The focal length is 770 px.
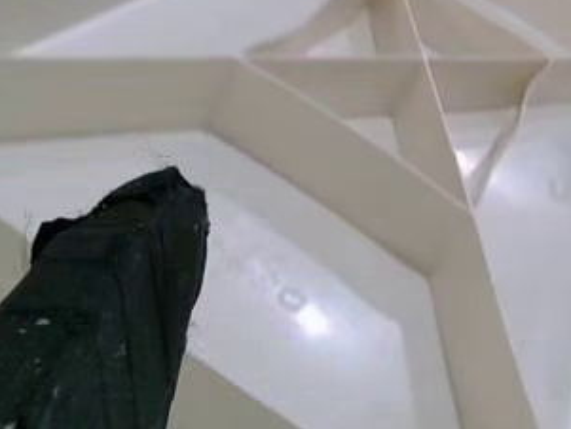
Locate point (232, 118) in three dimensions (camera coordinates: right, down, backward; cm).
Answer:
(-1.7, -3.0, -24.4)

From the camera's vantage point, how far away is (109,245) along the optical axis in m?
0.08

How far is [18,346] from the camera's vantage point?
7.0 centimetres

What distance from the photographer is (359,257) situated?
0.773 feet

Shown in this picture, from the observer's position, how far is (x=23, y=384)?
0.07 m

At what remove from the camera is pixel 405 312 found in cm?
22.6

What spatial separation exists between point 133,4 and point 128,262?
0.731ft

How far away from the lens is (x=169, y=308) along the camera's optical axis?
0.09 meters

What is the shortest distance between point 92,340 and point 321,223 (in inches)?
6.65

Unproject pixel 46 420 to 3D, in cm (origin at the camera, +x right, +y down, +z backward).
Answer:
(-1.8, 1.6, -6.6)

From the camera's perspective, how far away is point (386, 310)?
0.736 ft

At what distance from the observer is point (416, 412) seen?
0.651 feet

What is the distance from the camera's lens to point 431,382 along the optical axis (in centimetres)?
20.9

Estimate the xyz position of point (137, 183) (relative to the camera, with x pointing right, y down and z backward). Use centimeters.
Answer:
(-1.8, -0.4, -9.9)
